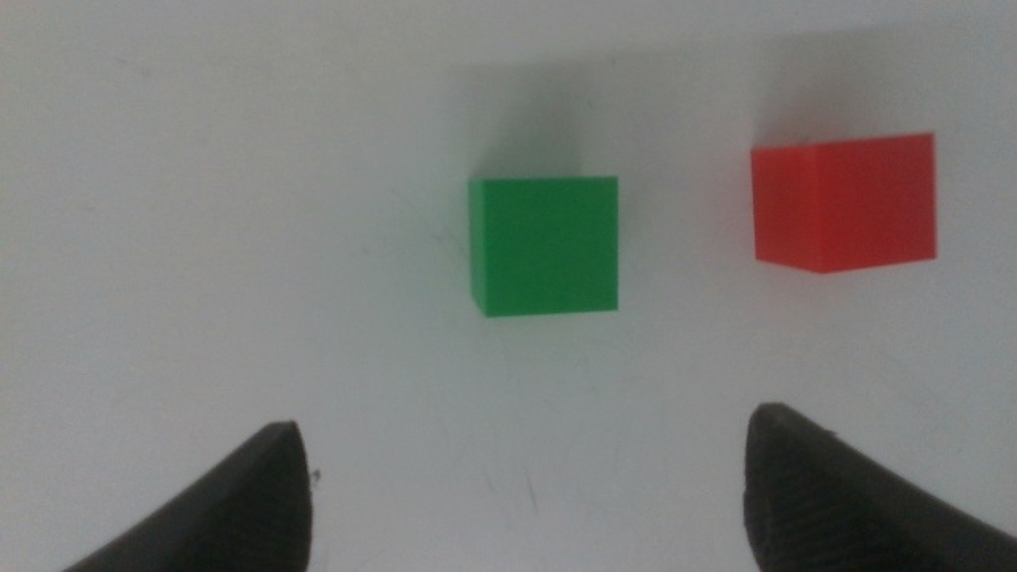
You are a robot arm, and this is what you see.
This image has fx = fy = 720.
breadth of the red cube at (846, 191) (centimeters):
4.6
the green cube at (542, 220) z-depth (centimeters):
25.2
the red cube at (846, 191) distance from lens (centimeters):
25.5
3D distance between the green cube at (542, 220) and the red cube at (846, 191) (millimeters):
108
